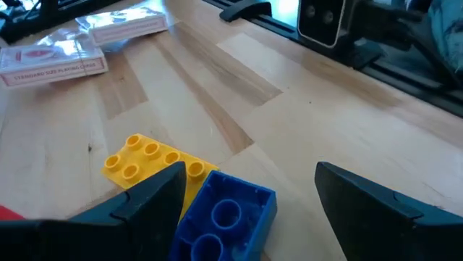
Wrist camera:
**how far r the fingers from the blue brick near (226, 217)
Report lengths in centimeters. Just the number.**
2.3

